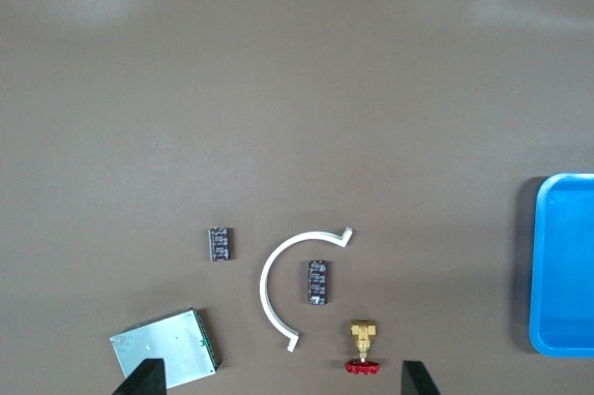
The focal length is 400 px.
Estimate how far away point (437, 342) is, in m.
0.605
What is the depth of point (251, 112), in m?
0.584
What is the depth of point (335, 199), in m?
0.591
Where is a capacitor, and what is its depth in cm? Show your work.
Position in the image: (219, 245)
Edge pixels: (220, 226), (220, 261)
Span in the image = 261 - 226 = 35 px
Real span: about 4.9 cm
Distance = focal length * real span / span in the image = 400 * 4.9 / 35 = 56.0 cm
